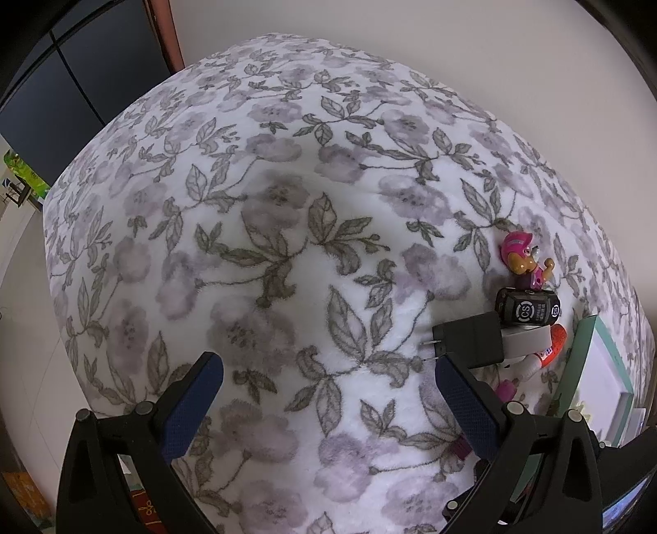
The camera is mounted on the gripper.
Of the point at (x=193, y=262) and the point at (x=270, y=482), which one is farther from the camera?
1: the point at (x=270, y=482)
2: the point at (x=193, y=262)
2: the point at (x=193, y=262)
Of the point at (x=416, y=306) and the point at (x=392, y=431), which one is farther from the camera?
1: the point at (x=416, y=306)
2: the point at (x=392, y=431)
1: the point at (x=416, y=306)
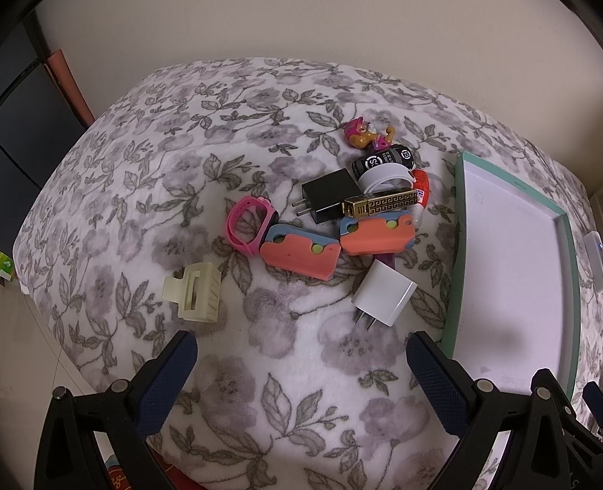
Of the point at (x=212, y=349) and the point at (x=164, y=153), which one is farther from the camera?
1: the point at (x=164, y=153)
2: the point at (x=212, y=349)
1: the point at (x=164, y=153)
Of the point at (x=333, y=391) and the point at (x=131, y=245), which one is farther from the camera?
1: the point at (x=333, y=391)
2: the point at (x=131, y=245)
2: the point at (x=131, y=245)
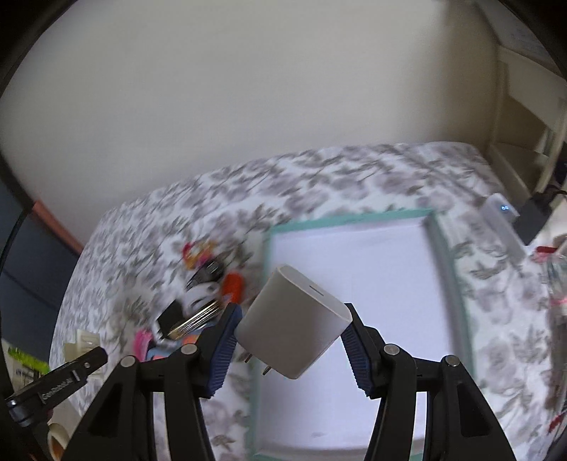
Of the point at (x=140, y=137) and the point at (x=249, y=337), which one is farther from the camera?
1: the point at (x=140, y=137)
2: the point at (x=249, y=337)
1: the point at (x=140, y=137)
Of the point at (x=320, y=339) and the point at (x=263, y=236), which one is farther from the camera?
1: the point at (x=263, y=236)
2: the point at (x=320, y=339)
1: the point at (x=263, y=236)
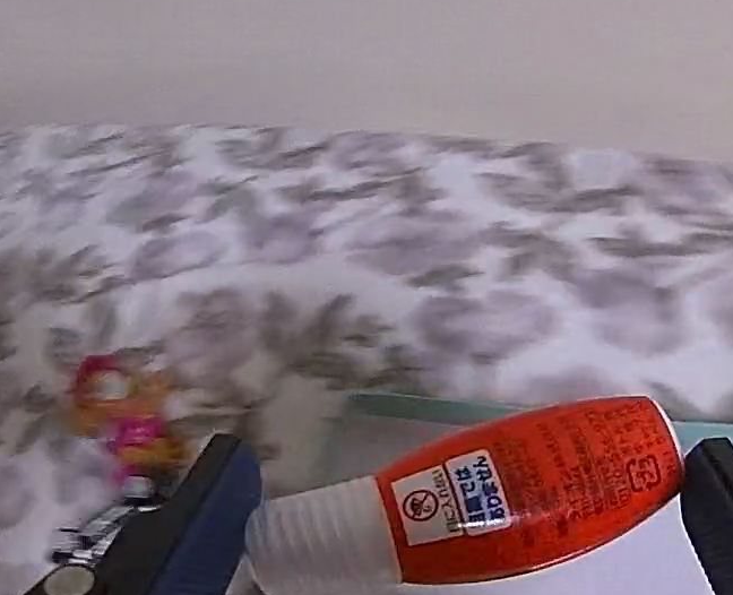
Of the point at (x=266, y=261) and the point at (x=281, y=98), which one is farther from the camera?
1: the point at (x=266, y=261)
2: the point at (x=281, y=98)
2: the point at (x=281, y=98)
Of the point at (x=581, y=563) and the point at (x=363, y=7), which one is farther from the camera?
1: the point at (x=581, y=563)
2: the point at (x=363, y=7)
2: the point at (x=363, y=7)
